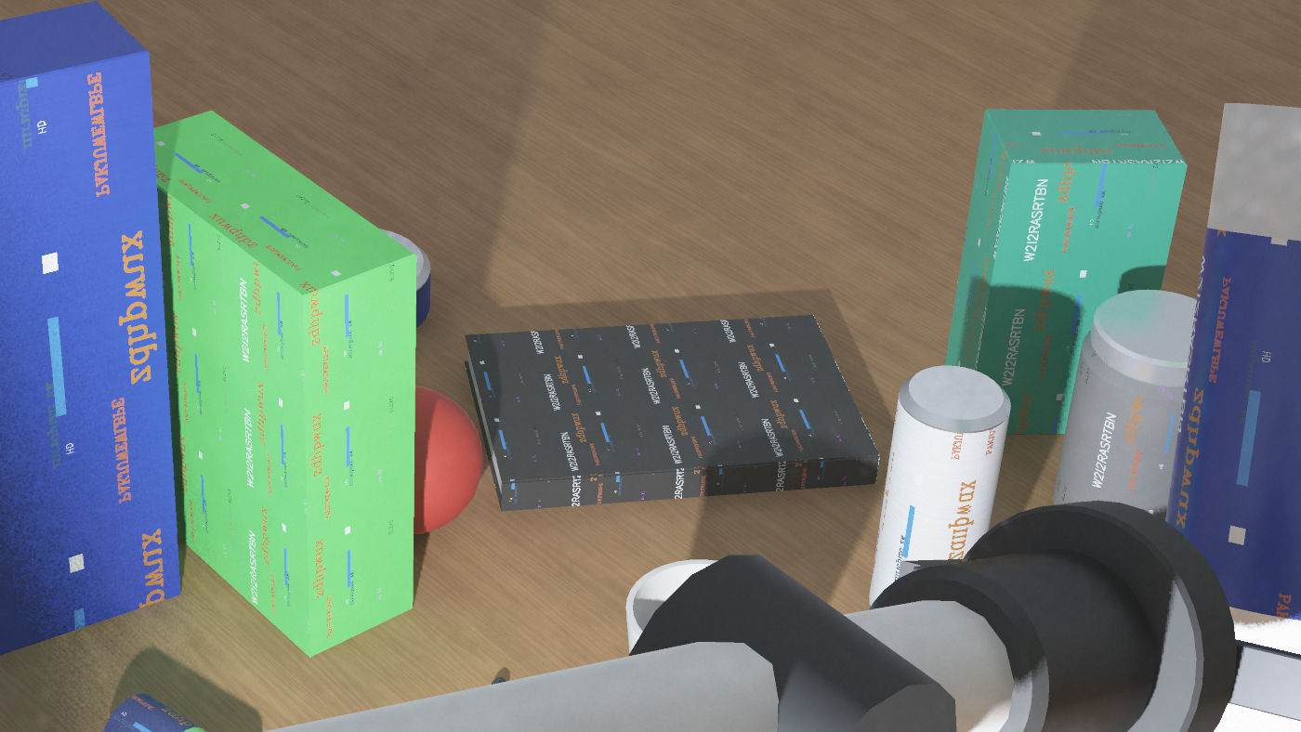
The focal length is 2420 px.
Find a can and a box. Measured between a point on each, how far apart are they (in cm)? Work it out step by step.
Can: at (939, 469), depth ≈ 113.8 cm
Box: at (286, 385), depth ≈ 108.4 cm
Difference across the image ≈ 30.2 cm
Depth difference = 113.8 - 108.4 = 5.4 cm
Total distance = sqrt(difference across the image^2 + depth difference^2) = sqrt(30.2^2 + 5.4^2) = 30.7 cm
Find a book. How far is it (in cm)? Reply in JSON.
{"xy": [665, 412], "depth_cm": 131.6}
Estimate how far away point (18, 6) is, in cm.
171.5
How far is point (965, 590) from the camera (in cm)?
59.6
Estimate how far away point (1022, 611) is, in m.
0.59
